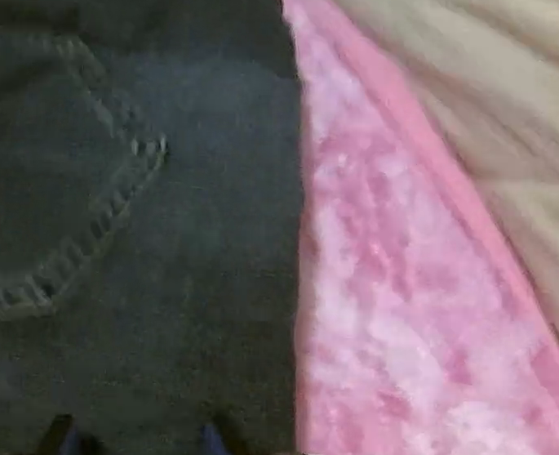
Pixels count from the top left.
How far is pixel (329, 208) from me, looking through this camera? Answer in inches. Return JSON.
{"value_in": 10.7}
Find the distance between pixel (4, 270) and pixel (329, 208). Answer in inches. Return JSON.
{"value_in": 5.8}
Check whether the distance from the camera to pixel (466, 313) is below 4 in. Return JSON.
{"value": false}
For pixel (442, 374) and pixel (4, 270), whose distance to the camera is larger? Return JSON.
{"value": "pixel (442, 374)"}
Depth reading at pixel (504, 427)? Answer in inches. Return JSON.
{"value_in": 8.9}
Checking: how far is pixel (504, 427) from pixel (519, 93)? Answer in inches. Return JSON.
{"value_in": 5.4}
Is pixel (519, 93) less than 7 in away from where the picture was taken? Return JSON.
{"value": false}
